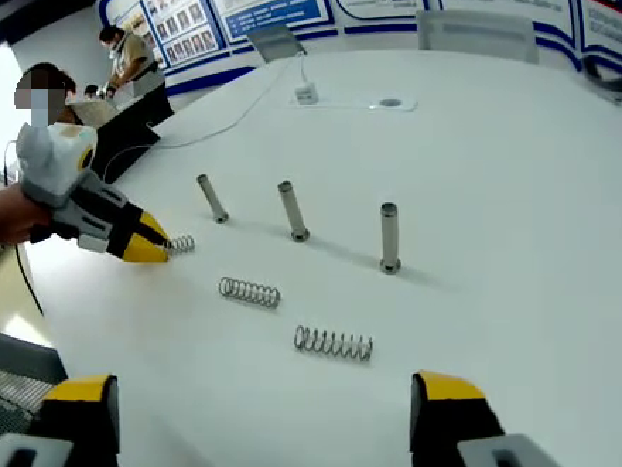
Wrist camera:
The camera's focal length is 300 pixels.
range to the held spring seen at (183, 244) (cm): 30
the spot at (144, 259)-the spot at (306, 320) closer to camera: spot at (306, 320)
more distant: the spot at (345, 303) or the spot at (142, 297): spot at (142, 297)
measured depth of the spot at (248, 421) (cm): 16
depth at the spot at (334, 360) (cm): 18
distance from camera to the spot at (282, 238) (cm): 28
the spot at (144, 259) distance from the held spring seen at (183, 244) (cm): 5
